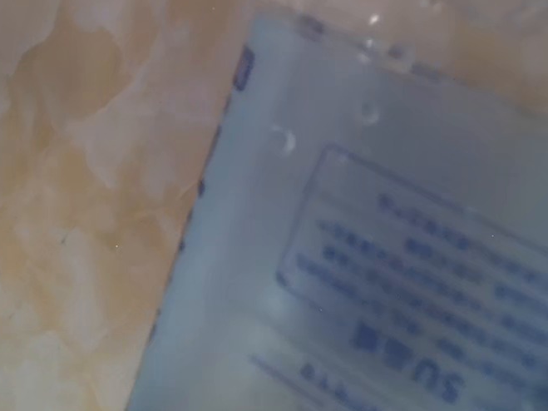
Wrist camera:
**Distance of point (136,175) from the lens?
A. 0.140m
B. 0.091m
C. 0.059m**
A

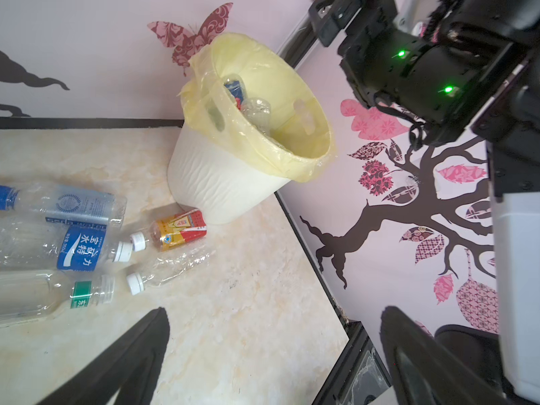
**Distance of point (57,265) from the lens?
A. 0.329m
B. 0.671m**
A

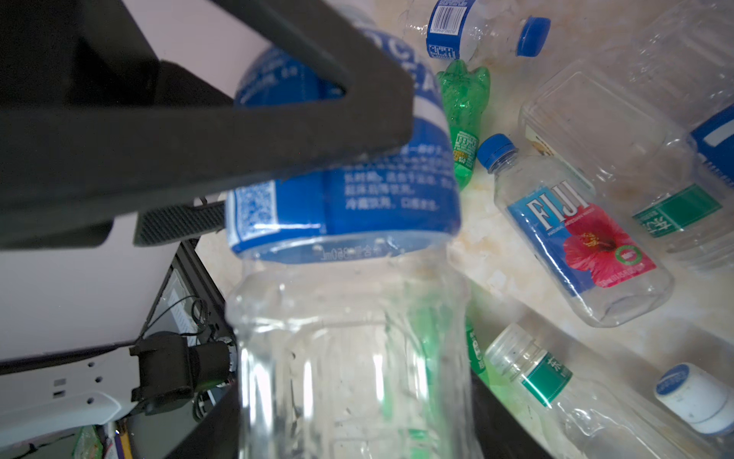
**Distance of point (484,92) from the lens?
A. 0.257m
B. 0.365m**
A

